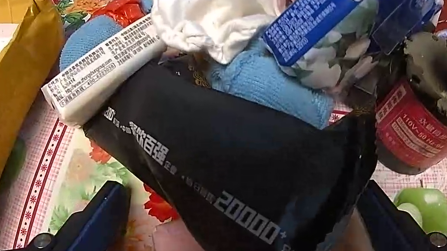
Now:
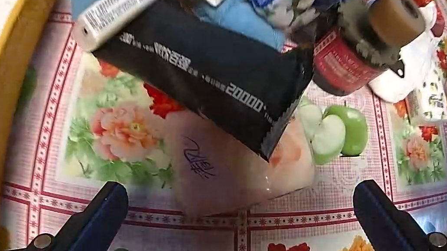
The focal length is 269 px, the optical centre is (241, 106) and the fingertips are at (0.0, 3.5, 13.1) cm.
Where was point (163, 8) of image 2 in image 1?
[152, 72]
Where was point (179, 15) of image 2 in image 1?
[169, 82]
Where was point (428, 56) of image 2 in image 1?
out of view
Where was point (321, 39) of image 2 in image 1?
[385, 99]
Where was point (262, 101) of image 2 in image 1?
[278, 224]
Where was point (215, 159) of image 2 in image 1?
out of view
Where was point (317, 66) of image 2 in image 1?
[382, 139]
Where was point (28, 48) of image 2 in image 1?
[17, 118]
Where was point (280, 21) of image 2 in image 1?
[322, 81]
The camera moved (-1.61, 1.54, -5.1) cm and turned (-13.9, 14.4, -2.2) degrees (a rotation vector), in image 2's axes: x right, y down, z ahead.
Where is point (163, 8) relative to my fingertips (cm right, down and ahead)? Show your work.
In image 1: (152, 72)
Lens distortion: significant, but it mostly cancels in the depth
With the camera's turn undone = (152, 72) rotated by (13.9, -14.4, 2.2) degrees = (61, -14)
Shift in x = 61 - 163 = -102 px
Pixels from centre = 61 - 241 = -180 px
Depth = (focal length * move right - pixels from centre * move ahead) / shift = (269 * (-1.61) - (-180) * (-5.1)) / (-102) = (-433.09 - 918) / (-102) = -1351.09 / (-102) = 13.2 cm
Right of the camera: about -4.2 cm
Down from the camera: about -5.2 cm
Offset = (right, down, depth) - fingertips = (-4.2, -5.2, 13.2) - (0.0, 3.5, 13.1) = (-4.2, -8.7, 0.1) cm
Would closing now pinch that exact spot? no
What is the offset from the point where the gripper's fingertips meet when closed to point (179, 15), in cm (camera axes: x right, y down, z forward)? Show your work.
In image 1: (169, 82)
Lens distortion: small
With the camera's turn undone = (169, 82) rotated by (13.9, -14.4, 2.2) degrees = (85, 1)
Shift in x = 85 - 179 = -94 px
Pixels from centre = 85 - 241 = -156 px
Depth = (focal length * move right - pixels from centre * move ahead) / shift = (269 * (-1.61) - (-156) * (-5.1)) / (-94) = (-433.09 - 795.6) / (-94) = -1228.69 / (-94) = 13.1 cm
Right of the camera: about -3.2 cm
Down from the camera: about -4.7 cm
Offset = (right, down, depth) - fingertips = (-3.2, -4.7, 13.1) - (0.0, 3.5, 13.1) = (-3.2, -8.2, 0.0) cm
Would closing now pinch that exact spot? no
